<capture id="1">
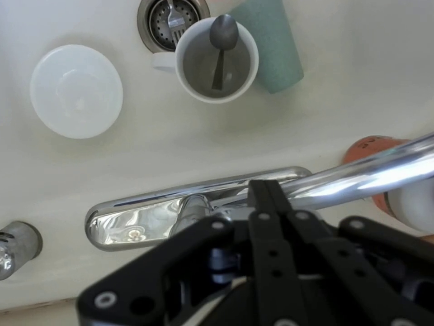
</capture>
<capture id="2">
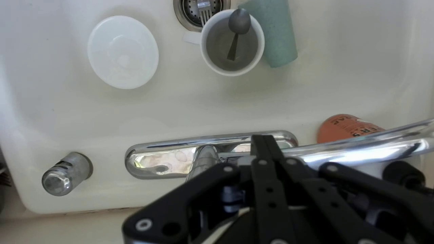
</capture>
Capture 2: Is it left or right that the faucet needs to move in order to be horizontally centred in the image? left
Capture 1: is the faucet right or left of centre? left
